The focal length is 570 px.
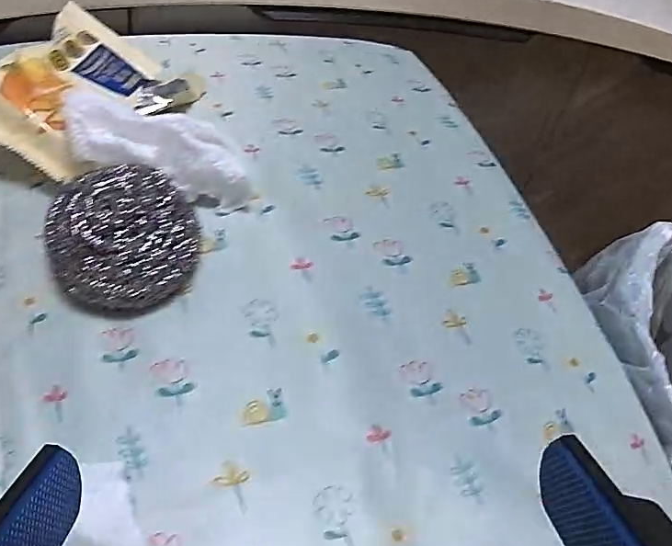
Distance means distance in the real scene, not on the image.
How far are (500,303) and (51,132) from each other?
26.4 centimetres

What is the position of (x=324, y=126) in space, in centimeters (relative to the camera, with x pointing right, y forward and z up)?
(-0.7, 37.5, 9.9)

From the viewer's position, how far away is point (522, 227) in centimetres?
34.3

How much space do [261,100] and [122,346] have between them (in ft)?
0.715

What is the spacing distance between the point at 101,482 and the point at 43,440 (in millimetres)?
31

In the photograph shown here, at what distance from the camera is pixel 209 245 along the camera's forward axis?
0.286m

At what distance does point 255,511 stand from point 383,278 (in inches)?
5.42

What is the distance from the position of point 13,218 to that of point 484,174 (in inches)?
11.71

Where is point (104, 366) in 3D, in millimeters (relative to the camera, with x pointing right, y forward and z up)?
(-100, 230, -41)

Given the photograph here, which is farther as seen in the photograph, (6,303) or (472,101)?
(472,101)

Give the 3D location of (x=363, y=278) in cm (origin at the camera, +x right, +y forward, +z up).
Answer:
(1.4, 28.9, -0.3)

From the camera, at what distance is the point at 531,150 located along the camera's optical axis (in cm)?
69.5

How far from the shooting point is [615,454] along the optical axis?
24.3 cm

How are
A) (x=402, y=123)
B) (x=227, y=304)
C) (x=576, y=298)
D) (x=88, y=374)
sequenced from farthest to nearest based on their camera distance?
(x=402, y=123) > (x=576, y=298) > (x=227, y=304) > (x=88, y=374)

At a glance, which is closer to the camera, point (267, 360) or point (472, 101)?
point (267, 360)

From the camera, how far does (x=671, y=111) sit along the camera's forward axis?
705mm

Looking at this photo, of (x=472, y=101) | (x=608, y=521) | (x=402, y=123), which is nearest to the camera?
(x=608, y=521)

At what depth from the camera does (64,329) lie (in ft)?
0.779

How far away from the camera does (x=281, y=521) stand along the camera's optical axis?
0.657ft

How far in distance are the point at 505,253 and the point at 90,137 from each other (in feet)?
0.783

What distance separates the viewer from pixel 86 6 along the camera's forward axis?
393mm

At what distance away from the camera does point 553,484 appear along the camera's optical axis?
0.107 m

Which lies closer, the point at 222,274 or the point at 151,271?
the point at 151,271
